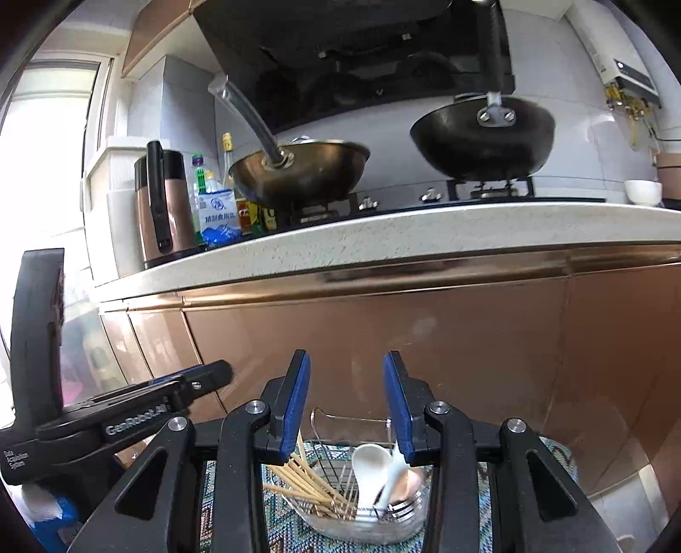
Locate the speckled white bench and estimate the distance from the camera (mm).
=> (x=382, y=238), 257 millimetres
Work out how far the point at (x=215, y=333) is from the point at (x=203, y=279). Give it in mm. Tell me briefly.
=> Just about 91 millimetres.
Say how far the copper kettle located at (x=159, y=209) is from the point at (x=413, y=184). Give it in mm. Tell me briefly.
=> Just about 694 millimetres.
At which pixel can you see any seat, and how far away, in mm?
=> I'd need a view that shows the seat, and this one doesn't.
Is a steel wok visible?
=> yes
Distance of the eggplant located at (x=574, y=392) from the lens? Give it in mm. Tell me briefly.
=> No eggplant in view, so I can't say.
